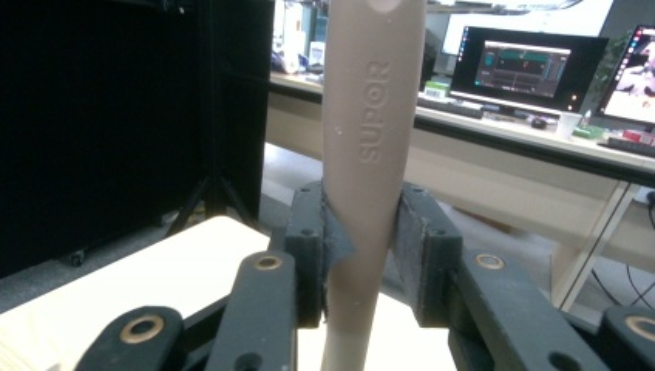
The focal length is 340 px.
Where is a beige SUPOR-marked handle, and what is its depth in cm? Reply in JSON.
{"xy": [376, 31], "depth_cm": 7.2}
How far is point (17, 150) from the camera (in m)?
1.018
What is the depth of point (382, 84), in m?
0.076
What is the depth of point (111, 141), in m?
1.223
